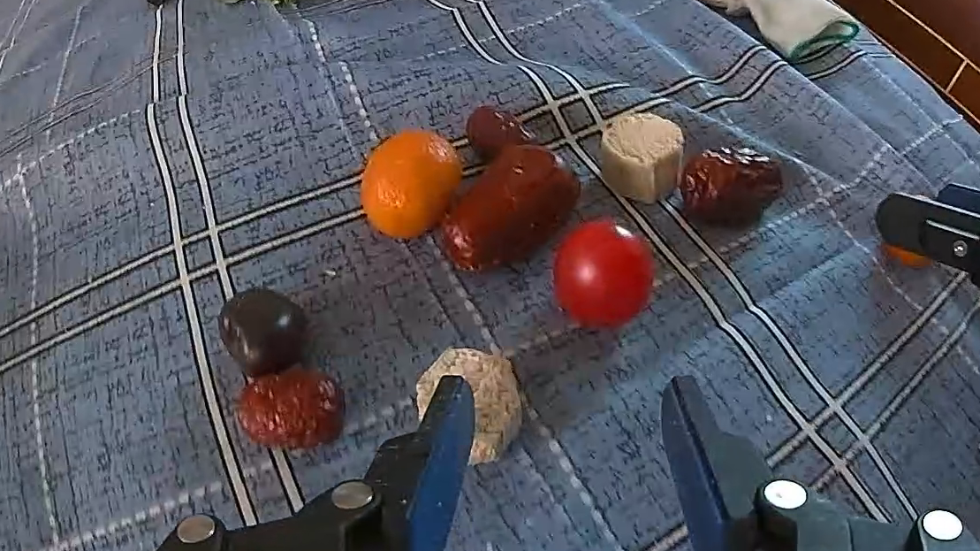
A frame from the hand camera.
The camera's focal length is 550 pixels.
With x growing to the right, is centre_x minus the blue cloth @ 117,165's x less than zero?
A: yes
B: no
B: no
To centre the dark fruit @ 259,325 in the photo, should the camera be panned right or left?
A: right
B: left
B: left
Taking horizontal pixel position as a number rising toward the right, does the tomato @ 603,272 score higher than the dark fruit @ 259,325?
A: yes
B: no
A: yes
If I push the blue cloth @ 117,165 from its right side, will it move away from the centre or toward the centre of the photo?
A: toward the centre
B: away from the centre
B: away from the centre
Scanning the photo from top to bottom, which of the wrinkled red date @ 725,185 or the tomato @ 603,272 would you reach last?
A: the tomato
B: the wrinkled red date
A: the tomato
